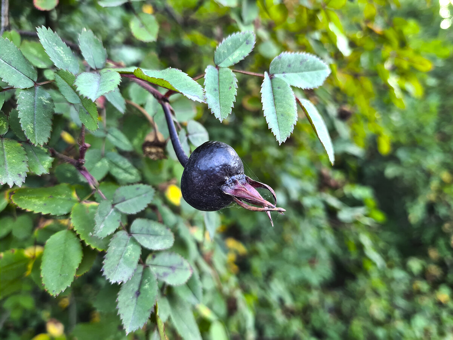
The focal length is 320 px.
> closer to camera: the spot at (207, 179) or the spot at (27, 226)?
spot at (207, 179)
> Depth estimate for the small twig @ (174, 135), please. (Unit: m) Leave out the unit.
0.073
> Could you estimate how far the dark purple fruit @ (221, 180) is from the camera, in m? Leave out the unit.
0.063
